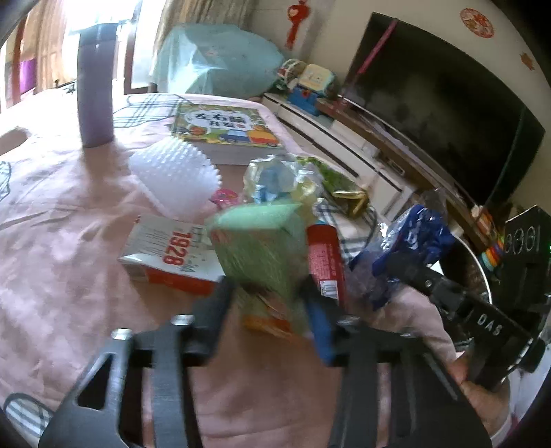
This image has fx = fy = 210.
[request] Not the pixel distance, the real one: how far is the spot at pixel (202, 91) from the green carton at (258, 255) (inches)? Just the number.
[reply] 56.9
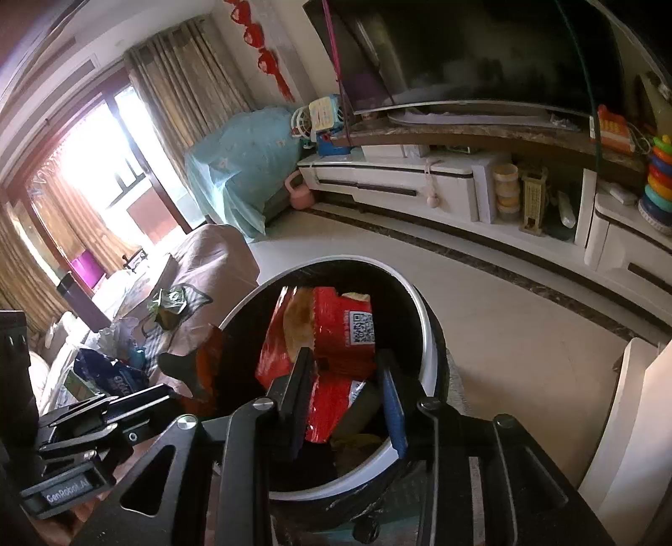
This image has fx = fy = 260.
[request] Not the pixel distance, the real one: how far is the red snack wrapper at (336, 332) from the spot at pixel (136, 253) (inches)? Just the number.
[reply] 161.3
